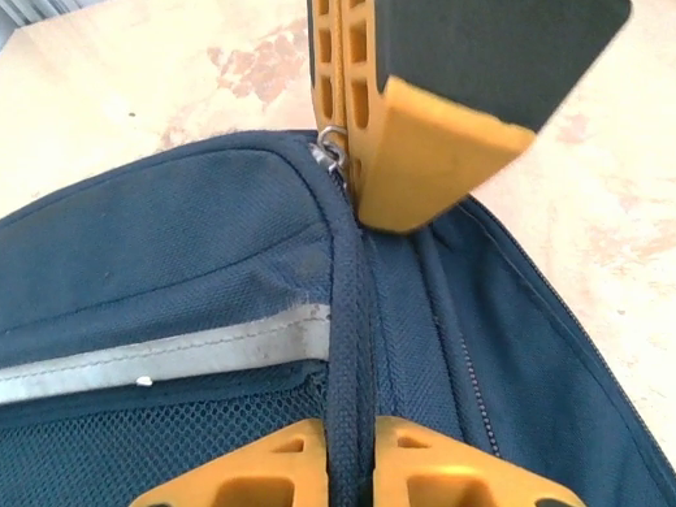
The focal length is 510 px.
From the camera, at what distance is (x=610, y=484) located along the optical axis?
0.490ft

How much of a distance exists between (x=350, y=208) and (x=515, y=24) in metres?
0.049

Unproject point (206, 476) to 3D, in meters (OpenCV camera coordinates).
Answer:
(-0.019, 0.031, 0.071)

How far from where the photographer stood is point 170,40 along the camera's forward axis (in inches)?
18.81

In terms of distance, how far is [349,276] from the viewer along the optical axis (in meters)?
0.099

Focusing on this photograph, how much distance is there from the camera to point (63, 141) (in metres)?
0.443

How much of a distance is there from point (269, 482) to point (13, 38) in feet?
2.379

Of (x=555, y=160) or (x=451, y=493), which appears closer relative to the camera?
(x=451, y=493)

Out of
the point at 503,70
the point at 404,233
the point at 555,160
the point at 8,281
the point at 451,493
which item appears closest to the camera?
the point at 451,493

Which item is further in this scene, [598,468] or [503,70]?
[598,468]

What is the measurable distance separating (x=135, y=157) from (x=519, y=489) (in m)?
0.390

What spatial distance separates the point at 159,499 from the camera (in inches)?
2.57

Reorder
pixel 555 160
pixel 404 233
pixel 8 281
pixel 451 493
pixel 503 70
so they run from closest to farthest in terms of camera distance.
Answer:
pixel 451 493 < pixel 503 70 < pixel 404 233 < pixel 8 281 < pixel 555 160

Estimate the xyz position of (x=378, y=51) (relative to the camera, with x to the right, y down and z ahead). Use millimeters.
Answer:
(8, -37, 93)

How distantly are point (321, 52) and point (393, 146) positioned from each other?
39 millimetres

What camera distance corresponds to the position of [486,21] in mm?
95

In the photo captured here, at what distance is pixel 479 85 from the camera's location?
0.098 meters

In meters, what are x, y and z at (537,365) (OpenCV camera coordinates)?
(0.067, 0.037, 0.167)

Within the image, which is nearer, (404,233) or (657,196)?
(404,233)

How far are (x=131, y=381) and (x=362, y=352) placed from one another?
0.286 ft

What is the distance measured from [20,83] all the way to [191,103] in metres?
0.258

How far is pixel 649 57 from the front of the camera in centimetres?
28.4

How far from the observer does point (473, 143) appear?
10.3 centimetres
